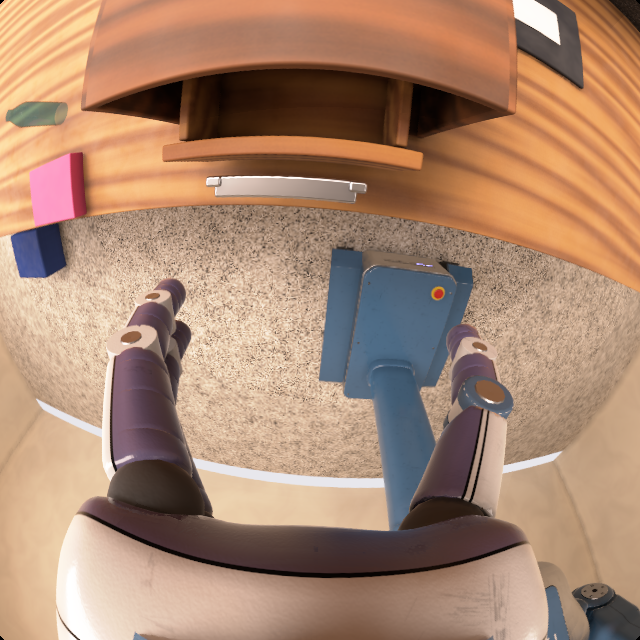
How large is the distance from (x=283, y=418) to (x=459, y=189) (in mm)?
1550

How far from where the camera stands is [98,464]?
5.764 feet

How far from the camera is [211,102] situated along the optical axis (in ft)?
0.524

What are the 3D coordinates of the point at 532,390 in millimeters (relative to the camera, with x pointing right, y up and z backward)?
(1463, -485, -1422)

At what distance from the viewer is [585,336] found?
1187mm

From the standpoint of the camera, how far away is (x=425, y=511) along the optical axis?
0.146 feet

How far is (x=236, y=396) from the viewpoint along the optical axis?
1475 mm

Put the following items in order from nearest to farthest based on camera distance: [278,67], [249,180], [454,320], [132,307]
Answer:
[278,67] → [249,180] → [454,320] → [132,307]

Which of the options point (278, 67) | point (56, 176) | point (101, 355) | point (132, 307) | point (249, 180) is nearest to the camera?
point (278, 67)

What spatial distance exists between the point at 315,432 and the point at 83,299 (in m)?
1.669

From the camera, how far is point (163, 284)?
11.0 centimetres

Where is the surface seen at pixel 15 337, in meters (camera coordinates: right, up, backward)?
(-2.951, -0.170, -1.413)

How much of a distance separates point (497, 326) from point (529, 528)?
225.5 centimetres

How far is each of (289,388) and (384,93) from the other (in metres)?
1.386

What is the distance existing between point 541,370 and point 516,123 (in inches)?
69.14

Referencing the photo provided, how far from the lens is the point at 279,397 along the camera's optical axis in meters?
1.459

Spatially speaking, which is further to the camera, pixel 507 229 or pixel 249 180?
pixel 507 229

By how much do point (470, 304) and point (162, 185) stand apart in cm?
124.1

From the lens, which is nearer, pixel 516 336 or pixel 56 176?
pixel 56 176

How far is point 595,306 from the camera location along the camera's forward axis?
42.21 inches

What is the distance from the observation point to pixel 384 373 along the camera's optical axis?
0.892 meters

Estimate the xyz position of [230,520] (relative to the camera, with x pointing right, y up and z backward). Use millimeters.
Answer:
(-716, -1605, -1674)

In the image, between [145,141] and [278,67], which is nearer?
[278,67]
